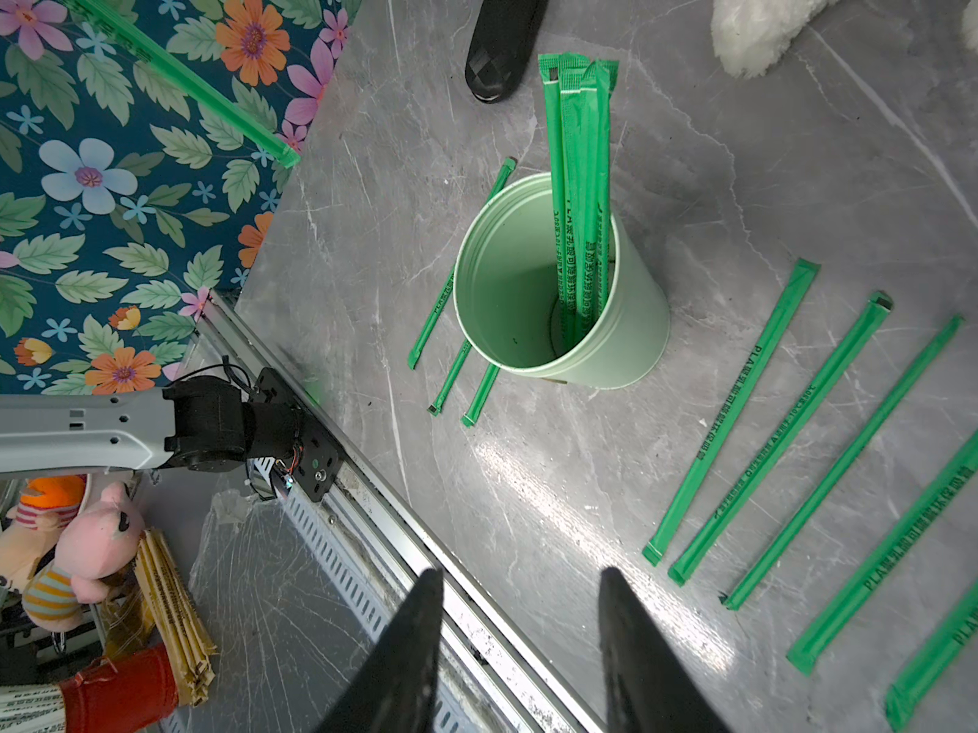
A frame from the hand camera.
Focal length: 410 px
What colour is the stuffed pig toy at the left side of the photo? The stuffed pig toy is pink.
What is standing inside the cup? A bunch of wrapped straws
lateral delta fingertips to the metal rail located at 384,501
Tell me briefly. Maybe 13.8 cm left.
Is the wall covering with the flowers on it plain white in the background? No, the background behind the flowers is dark blue-teal, not white.
